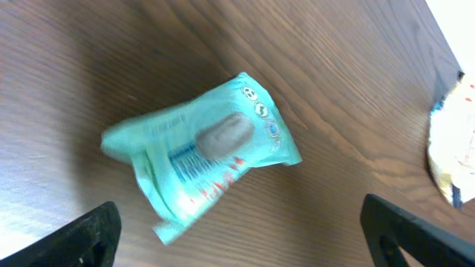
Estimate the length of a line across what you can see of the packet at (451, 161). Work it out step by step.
Real span ~ 21.4 cm
Opposite edges: (451, 90), (451, 204)
Span in pixels = 204 - 90 = 114 px
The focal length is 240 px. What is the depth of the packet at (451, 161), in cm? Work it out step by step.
Distance = focal length * real span / span in pixels = 240 * 21.4 / 114 = 45.1 cm
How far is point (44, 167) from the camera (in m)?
0.130
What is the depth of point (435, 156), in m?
0.409
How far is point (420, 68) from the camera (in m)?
0.410
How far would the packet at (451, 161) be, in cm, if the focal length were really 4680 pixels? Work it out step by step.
Distance = focal length * real span / span in pixels = 4680 * 21.4 / 114 = 878.5 cm
